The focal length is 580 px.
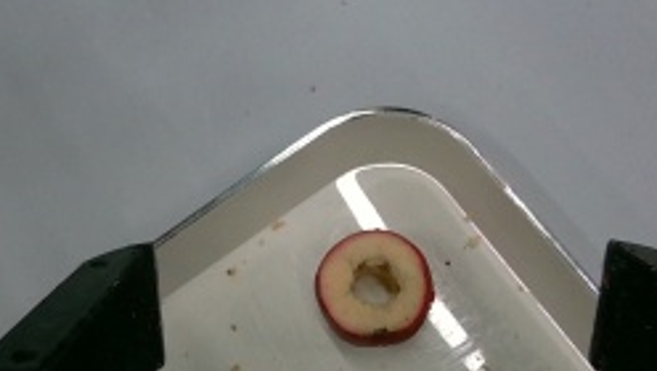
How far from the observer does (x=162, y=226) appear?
0.173 metres

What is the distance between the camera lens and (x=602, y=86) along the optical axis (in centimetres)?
17.2

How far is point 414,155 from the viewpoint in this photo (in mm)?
163

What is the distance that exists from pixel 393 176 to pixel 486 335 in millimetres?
51

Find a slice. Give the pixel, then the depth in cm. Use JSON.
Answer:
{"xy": [374, 284], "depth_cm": 14.6}

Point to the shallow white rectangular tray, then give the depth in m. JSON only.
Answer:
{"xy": [504, 200], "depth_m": 0.146}

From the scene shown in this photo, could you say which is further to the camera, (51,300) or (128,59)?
(128,59)

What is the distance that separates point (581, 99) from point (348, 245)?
0.278 ft

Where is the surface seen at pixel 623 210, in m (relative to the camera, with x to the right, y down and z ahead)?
(0.081, 0.007, 0.158)

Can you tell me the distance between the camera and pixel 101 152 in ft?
0.604

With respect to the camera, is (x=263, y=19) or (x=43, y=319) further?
(x=263, y=19)

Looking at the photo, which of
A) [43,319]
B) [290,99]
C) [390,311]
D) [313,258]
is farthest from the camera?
[290,99]

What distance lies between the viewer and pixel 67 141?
187 mm

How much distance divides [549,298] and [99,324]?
0.113 meters

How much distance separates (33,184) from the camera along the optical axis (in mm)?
183

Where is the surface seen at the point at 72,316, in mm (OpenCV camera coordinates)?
(-33, 17, 72)

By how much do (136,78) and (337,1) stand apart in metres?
0.071

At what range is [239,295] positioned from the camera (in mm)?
160

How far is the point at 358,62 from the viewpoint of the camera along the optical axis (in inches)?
7.26
